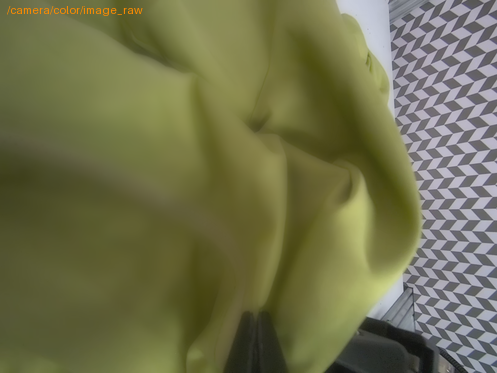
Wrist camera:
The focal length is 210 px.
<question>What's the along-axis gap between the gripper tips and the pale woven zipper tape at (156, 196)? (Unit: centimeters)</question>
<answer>about 5 cm</answer>
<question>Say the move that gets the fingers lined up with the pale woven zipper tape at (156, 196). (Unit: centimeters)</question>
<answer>5 cm to the left, 4 cm up</answer>
